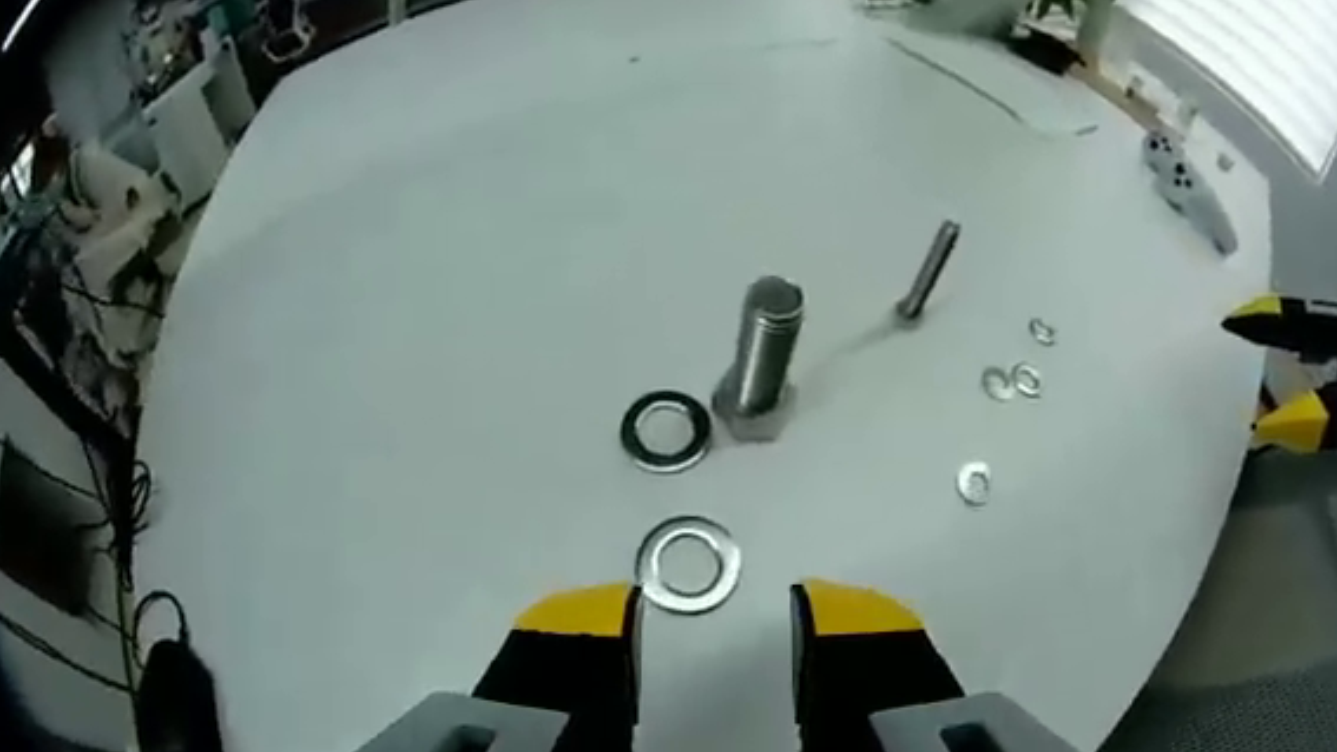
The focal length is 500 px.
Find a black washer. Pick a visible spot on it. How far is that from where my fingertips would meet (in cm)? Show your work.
Where the fingertips would meet: at (695, 558), depth ≈ 12.4 cm
Black washer: at (661, 463), depth ≈ 19.1 cm
Forward = object depth − fingertip depth = 19.1 − 12.4 = 6.7 cm
Right of the fingertips ≈ -1.4 cm
Down from the fingertips ≈ -1.3 cm
Total distance = √(forward² + right² + down²) = √(6.7² + (-1.4)² + (-1.3)²) = 7.0 cm
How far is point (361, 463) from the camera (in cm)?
18.4
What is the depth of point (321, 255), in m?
0.262
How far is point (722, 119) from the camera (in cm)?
34.7
